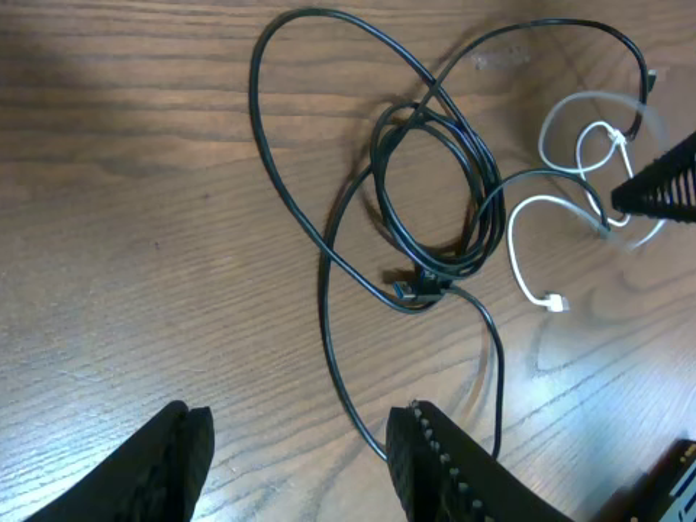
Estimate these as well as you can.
Is the plug at pixel column 557, row 305 sitting left or right of the fingertips? Answer: Right.
In the direction the gripper is pointing, how far off is the plug at pixel column 557, row 305? (in centimeters) A rough figure will do. Answer: About 29 cm.
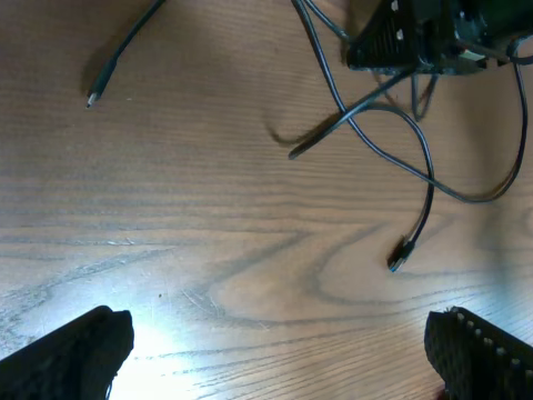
Is the small plug at pixel column 405, row 246 sitting left or right of the fingertips? Answer: Right.
In the direction the gripper is pointing, how far off is the small plug at pixel column 405, row 246? (in centimeters) A rough figure will do. Answer: About 23 cm.
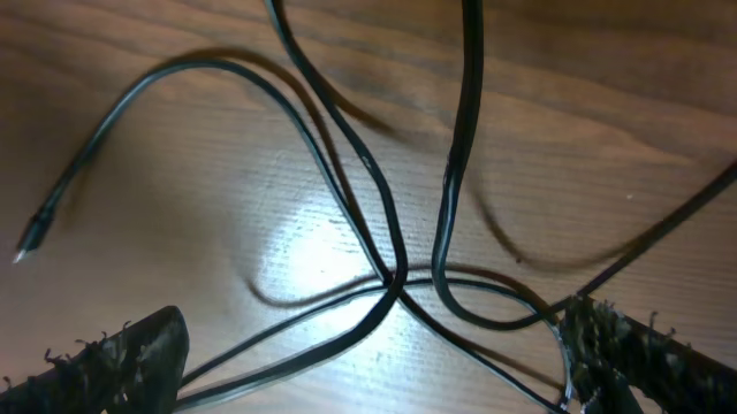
Is the small plug at pixel column 42, row 220 sitting left or right of the fingertips? Answer: Left.
In the direction the gripper is pointing, how far off is the small plug at pixel column 42, row 220? (in centimeters) A rough figure will do. Answer: About 12 cm.
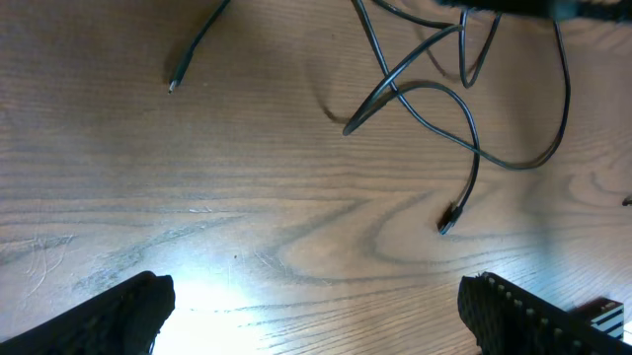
Is the small plug at pixel column 450, row 216 sitting left or right of the fingertips? Answer: Right.
In the direction the gripper is pointing, how far off is the small plug at pixel column 450, row 216? (in centimeters) A rough figure will do. Answer: About 22 cm.
